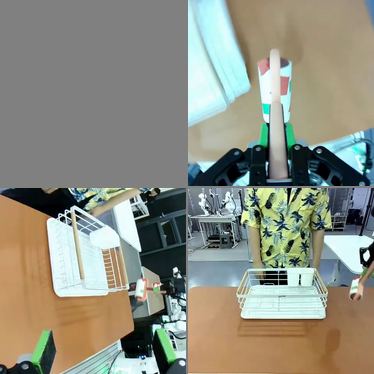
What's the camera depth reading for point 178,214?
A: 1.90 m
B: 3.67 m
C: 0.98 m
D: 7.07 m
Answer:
B
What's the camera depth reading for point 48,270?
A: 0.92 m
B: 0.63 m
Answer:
B
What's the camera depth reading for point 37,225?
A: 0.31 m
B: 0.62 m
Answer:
B
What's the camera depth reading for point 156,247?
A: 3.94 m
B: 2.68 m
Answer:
A
